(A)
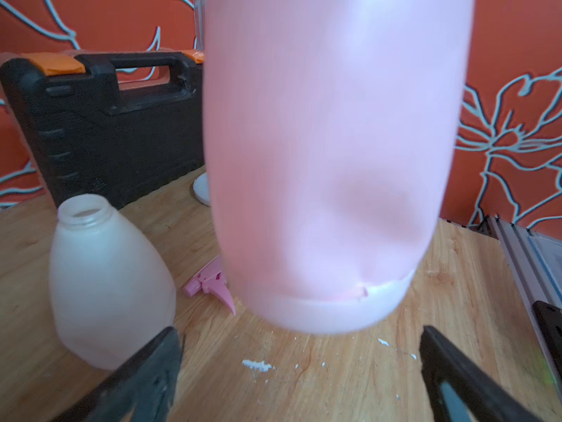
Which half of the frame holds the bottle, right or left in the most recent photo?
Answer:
Left
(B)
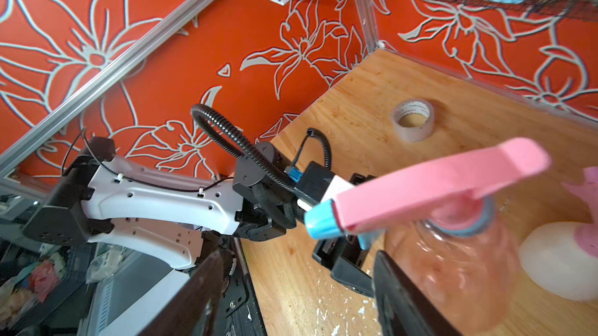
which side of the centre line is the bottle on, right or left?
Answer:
Right
